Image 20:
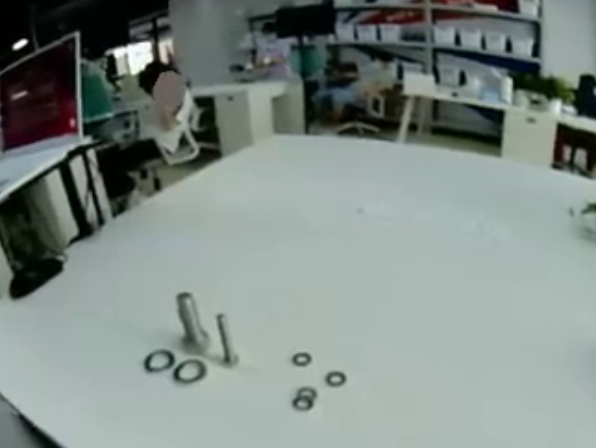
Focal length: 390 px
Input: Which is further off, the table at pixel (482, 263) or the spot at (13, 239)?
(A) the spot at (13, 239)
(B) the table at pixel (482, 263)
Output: A
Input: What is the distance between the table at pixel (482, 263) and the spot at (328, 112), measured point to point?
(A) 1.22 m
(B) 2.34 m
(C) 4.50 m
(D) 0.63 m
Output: C
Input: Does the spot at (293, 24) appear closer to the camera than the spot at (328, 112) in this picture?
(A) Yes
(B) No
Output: A
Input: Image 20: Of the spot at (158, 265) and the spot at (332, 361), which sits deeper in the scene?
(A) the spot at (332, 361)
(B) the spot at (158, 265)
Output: B
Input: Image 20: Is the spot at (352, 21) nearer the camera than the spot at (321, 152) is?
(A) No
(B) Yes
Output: A
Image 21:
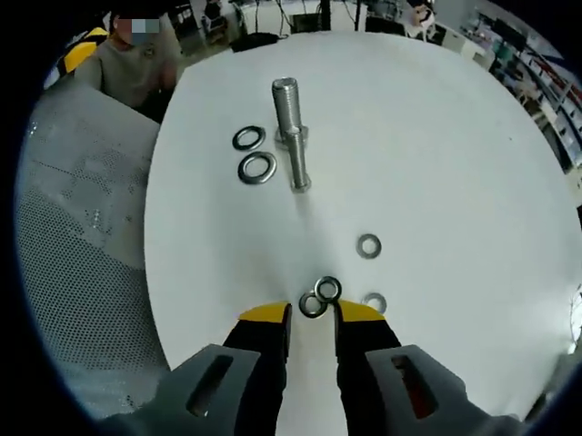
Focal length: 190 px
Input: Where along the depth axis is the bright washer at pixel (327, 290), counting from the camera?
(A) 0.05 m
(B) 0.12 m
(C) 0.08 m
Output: B
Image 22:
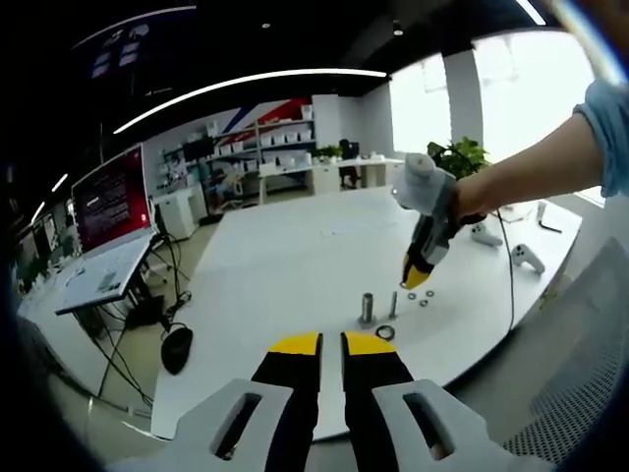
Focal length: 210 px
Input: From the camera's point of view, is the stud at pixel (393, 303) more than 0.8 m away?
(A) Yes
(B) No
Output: B
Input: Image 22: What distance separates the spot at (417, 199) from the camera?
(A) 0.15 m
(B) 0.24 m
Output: B
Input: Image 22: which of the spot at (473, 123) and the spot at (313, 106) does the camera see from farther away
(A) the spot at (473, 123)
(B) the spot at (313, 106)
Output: B
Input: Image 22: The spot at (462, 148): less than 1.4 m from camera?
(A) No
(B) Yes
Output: B
